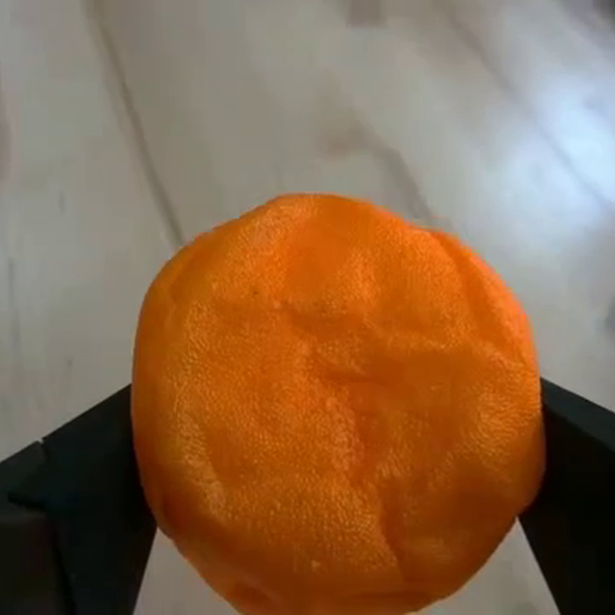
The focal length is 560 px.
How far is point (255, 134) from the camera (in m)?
0.270
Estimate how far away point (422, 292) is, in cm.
8.7
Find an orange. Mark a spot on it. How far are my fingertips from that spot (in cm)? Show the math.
Where the fingertips would meet: pixel (345, 396), depth ≈ 10.9 cm
Orange: pixel (337, 390), depth ≈ 8.2 cm
Ahead = object depth - fingertip depth = 8.2 - 10.9 = -2.7 cm
Right of the fingertips ≈ -0.4 cm
Down from the fingertips ≈ -0.5 cm
Straight-line distance = sqrt(ahead^2 + right^2 + down^2) = sqrt((-2.7)^2 + (-0.4)^2 + (-0.5)^2) = 2.8 cm
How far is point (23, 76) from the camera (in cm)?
26.8
